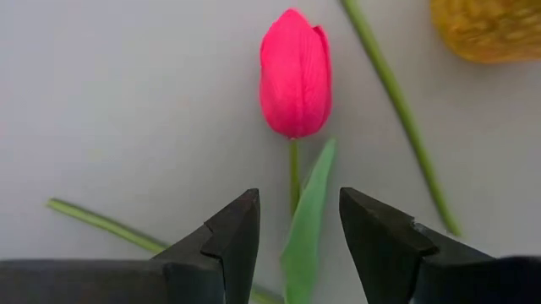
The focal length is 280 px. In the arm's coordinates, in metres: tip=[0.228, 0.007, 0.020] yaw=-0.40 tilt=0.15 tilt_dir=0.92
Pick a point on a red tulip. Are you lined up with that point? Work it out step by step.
Red tulip: at (295, 74)
Spot straight below the gripper: (290, 181)
Offset right in the picture ≈ -0.001 m
Offset up in the picture ≈ 0.049 m
Picture right, in the arm's axes = (cos(yaw), sin(yaw)) = (cos(-0.40), sin(-0.40)) = (0.921, -0.389)
Picture up, in the arm's axes = (-sin(yaw), cos(yaw)) = (0.389, 0.921)
Move = offset right × picture right + offset up × picture up = -0.001 × (0.921, -0.389) + 0.049 × (0.389, 0.921) = (0.018, 0.046) m
New position = tip + move = (0.228, 0.007) + (0.018, 0.046) = (0.246, 0.053) m
Length of the move = √(0.018² + 0.046²) = 0.049 m
Lined up (within 0.02 m)? 0.049 ≥ 0.02, so no
